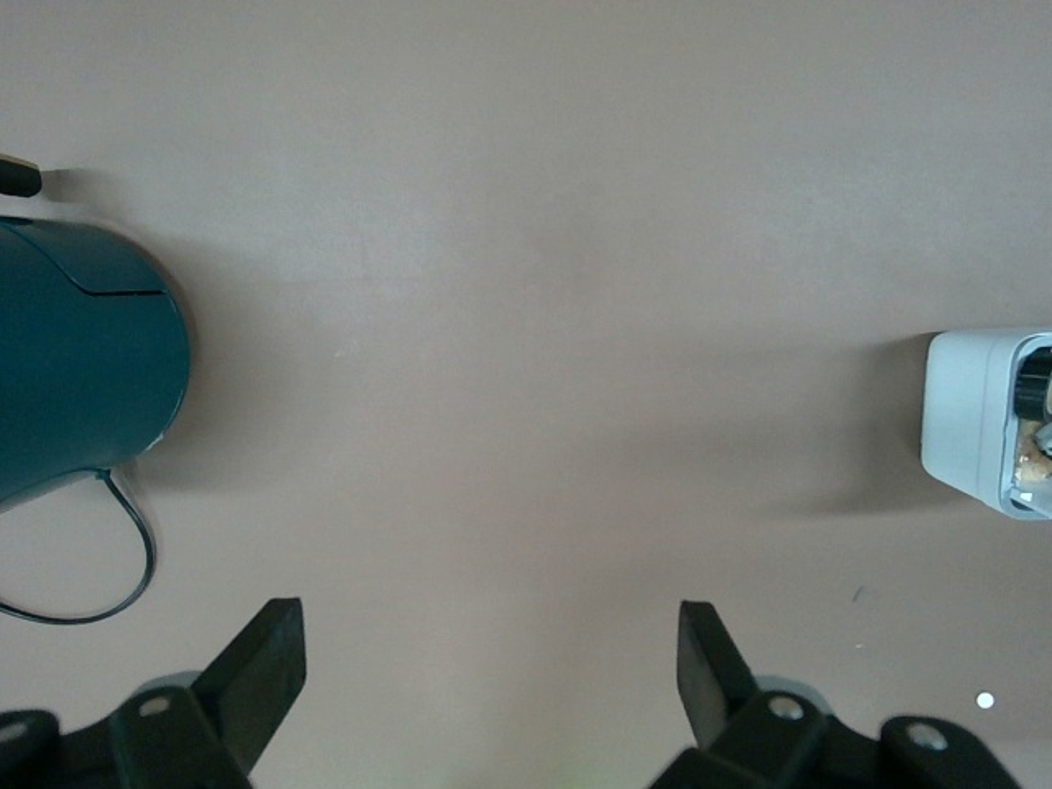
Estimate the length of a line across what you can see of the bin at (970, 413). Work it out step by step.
True size ≈ 14.6 cm
Edges: (986, 329), (986, 505)
Size in pixels = 505 - 329 = 176 px
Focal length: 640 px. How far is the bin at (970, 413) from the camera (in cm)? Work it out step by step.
Depth = focal length * true size / size in pixels = 640 * 14.6 / 176 = 53.1 cm
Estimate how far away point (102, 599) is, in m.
0.64
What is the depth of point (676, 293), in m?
0.59
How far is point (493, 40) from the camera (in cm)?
55.5
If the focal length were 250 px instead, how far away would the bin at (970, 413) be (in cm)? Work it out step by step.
Depth = focal length * true size / size in pixels = 250 * 14.6 / 176 = 20.7 cm
